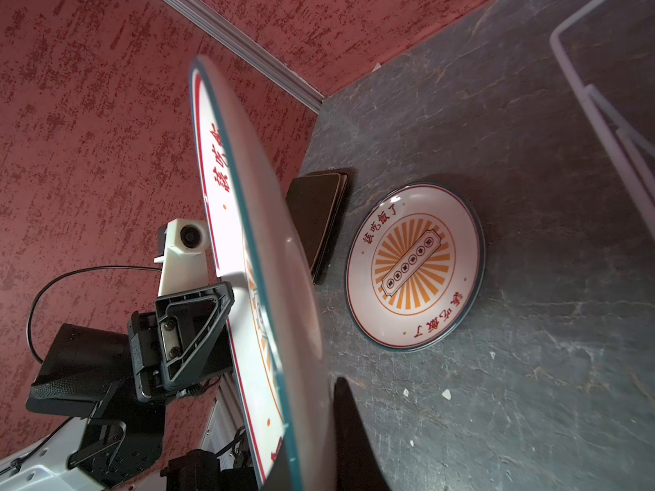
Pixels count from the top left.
Looking through the camera, the spot at (511, 58) is about 33.3 centimetres away.
The camera is separated from the spot at (5, 159) by 46.6 centimetres.
The camera sees the spot at (335, 49) at a depth of 59.0 centimetres.
Between the spot at (169, 386) and the spot at (87, 474), the one closer to the camera is the spot at (169, 386).
The camera's distance to the spot at (638, 347) comes out to 19.5 centimetres.
Relative to the camera, the spot at (432, 326) sits at a depth of 29.5 centimetres.
The spot at (335, 49) and the spot at (87, 474) are 72.9 centimetres apart.
